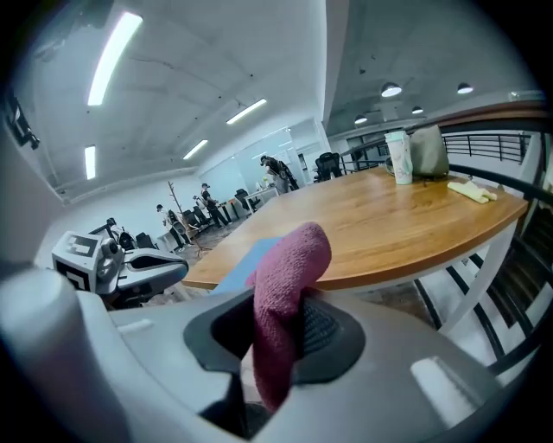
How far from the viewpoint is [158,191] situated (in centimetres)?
375.1

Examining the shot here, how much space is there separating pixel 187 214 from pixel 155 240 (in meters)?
1.594

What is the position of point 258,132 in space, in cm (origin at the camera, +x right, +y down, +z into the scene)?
(-58.2, -297.5, 386.0)

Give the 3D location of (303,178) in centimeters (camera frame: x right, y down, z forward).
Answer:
(91.1, -143.0, 416.3)

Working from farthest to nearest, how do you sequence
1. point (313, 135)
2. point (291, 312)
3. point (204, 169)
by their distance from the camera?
point (204, 169) → point (313, 135) → point (291, 312)

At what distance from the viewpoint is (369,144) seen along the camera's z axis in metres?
1.134

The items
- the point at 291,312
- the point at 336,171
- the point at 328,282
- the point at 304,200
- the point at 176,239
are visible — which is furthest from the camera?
the point at 176,239

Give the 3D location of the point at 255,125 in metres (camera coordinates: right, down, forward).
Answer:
(-0.698, -3.204, 3.769)

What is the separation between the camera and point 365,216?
11.35 inches

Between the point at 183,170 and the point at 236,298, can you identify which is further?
the point at 183,170

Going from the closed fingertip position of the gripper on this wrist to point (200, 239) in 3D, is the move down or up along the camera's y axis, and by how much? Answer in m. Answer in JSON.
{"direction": "down", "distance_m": 0.551}

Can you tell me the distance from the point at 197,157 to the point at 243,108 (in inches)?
111.74

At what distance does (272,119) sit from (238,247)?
4.584 meters

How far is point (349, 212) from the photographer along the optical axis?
0.344 metres

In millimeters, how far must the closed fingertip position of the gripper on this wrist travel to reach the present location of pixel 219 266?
287

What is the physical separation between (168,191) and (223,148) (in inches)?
105.73

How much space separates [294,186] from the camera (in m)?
2.969

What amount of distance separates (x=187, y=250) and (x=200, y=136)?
13.398 ft

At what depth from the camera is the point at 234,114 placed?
11.626 ft

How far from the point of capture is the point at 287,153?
3.963 metres

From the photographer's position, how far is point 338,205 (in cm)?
42.6

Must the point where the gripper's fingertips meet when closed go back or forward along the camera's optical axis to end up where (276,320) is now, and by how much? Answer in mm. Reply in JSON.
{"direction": "back", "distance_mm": 34}

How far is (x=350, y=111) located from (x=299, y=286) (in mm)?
6941

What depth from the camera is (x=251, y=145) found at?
4.132 meters

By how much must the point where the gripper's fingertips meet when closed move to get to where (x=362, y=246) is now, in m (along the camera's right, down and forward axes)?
(0.159, -0.010, 0.098)

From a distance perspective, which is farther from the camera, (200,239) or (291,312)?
(200,239)
